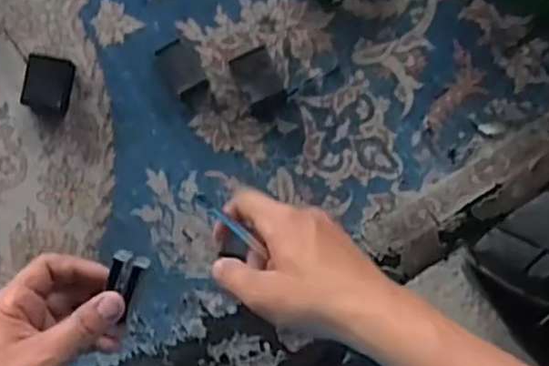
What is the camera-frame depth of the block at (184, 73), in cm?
54.2
